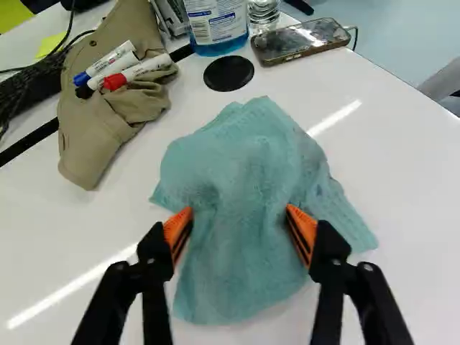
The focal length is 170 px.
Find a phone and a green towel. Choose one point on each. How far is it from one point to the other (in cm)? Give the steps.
Phone: at (302, 40), depth ≈ 29.7 cm
Green towel: at (248, 169), depth ≈ 17.2 cm
Offset across the image ≈ 25.4 cm
Depth offset = 29.7 − 17.2 = 12.5 cm
Total distance = √(offset across the image² + depth offset²) = √(25.4² + 12.5²) = 28.3 cm
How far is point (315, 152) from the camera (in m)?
0.20
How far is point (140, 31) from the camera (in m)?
0.31
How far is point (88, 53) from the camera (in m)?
0.30
